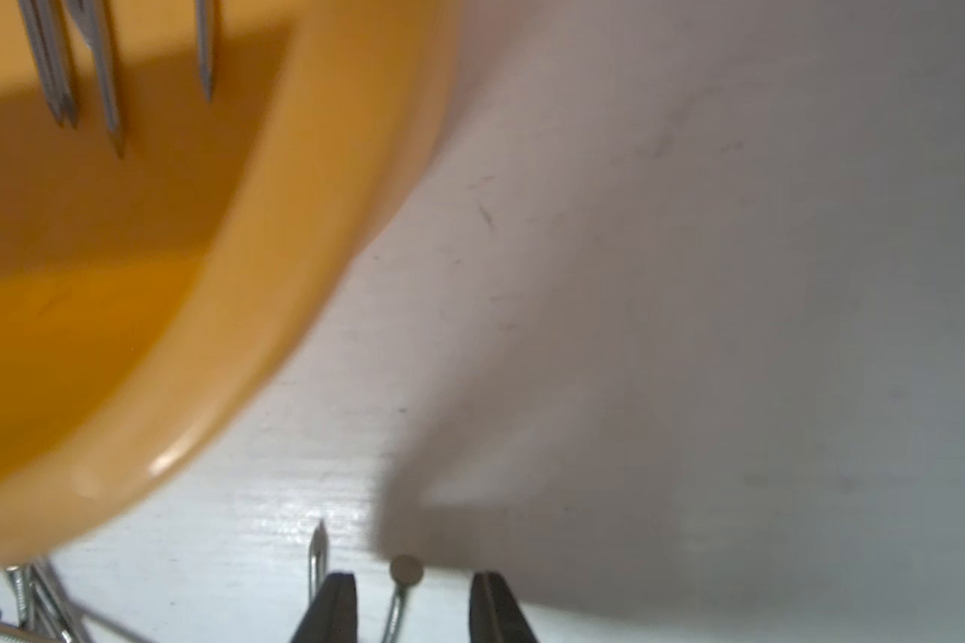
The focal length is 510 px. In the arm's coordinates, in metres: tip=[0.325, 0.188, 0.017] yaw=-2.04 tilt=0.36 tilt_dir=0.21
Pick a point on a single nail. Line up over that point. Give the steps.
Single nail: pixel (404, 571)
Spot straight below the gripper: (422, 569)
Gap right in the image ≈ -0.003 m
Gap up in the image ≈ 0.000 m
Image right, in the arm's axes = (cos(yaw), sin(yaw)) = (cos(-2.04), sin(-2.04)) = (-0.452, -0.892)
Image up, in the arm's axes = (-sin(yaw), cos(yaw)) = (0.892, -0.452)
Move = gap right × image right + gap up × image up = -0.003 × (-0.452, -0.892) + 0.000 × (0.892, -0.452) = (0.001, 0.003) m
Target = tip + move = (0.325, 0.188) + (0.001, 0.003) = (0.326, 0.191) m
Distance to move = √(0.001² + 0.003²) = 0.003 m
Lined up already (within 0.02 m)? 0.003 < 0.02, so yes
